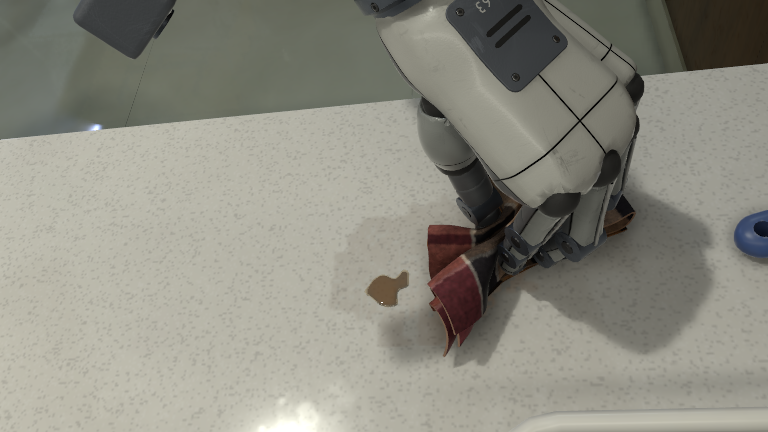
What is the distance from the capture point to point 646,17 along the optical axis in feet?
5.547

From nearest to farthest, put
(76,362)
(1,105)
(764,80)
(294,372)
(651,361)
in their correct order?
(651,361) < (294,372) < (76,362) < (764,80) < (1,105)

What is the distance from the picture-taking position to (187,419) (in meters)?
0.326

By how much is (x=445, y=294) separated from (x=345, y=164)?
13.2 centimetres

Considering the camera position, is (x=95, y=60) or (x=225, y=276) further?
(x=95, y=60)

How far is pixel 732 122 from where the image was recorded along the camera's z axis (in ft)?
1.208

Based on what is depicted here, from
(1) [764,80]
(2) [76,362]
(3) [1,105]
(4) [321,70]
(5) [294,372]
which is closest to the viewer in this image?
(5) [294,372]

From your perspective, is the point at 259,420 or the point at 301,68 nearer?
the point at 259,420

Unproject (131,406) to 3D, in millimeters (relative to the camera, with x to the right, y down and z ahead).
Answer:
(-130, 98, 336)

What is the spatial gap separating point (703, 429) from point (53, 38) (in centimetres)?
232.5

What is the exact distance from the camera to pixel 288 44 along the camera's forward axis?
187.8 cm

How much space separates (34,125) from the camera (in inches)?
73.77

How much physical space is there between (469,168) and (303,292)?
118mm

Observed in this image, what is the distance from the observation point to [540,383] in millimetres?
306

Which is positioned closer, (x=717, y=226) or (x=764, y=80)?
(x=717, y=226)

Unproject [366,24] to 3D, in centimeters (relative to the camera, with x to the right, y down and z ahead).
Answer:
(-5.0, -54.8, 186.7)

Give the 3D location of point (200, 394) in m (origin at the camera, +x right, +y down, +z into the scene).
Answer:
(-0.094, 0.091, 0.333)

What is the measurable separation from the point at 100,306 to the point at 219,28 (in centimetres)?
174.9

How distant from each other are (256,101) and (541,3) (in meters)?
1.587

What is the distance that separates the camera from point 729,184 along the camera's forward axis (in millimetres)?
347

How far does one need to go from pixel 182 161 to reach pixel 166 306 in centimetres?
10.6

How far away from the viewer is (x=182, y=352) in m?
0.348

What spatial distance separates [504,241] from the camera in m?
0.308
